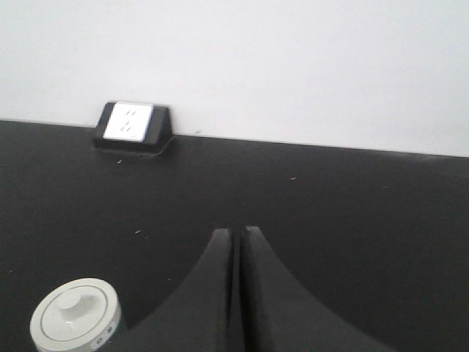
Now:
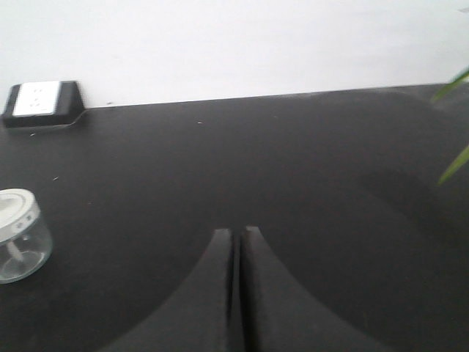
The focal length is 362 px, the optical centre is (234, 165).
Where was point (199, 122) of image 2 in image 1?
[293, 176]
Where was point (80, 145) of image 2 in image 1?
[165, 186]
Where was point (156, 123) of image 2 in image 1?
[245, 169]
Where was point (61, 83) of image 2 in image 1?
[154, 108]
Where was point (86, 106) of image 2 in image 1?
[174, 132]
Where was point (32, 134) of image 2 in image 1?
[119, 161]
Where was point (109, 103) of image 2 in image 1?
[198, 132]
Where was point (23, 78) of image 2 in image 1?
[117, 93]
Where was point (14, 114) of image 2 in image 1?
[104, 135]
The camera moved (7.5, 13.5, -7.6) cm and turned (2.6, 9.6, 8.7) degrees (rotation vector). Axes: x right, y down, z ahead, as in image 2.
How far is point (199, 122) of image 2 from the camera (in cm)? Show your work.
Same point in image 1: (293, 176)
Lens distortion: small
Corrected for the turn = (293, 176) rotated by (-2.6, -9.6, -8.7) degrees = (234, 188)
Shift in y = 188 - 122 = 66 px
Pixels from centre = 188 - 165 = 23 px
Depth = (focal length * move down - pixels from centre * move ahead) / shift = (362 * 13.5 - 23 * (-7.6)) / 66 = (4887 - (-174.8)) / 66 = 5061.8 / 66 = 76.7 cm
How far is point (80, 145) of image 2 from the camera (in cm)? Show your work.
Same point in image 1: (165, 186)
Lens distortion: small
Corrected for the turn = (165, 186) rotated by (-2.6, -9.6, -8.7) degrees = (105, 219)
Shift in y = 219 - 145 = 74 px
Pixels from centre = 219 - 165 = 54 px
Depth = (focal length * move down - pixels from centre * move ahead) / shift = (362 * 13.5 - 54 * (-7.6)) / 74 = (4887 - (-410.4)) / 74 = 5297.4 / 74 = 71.6 cm
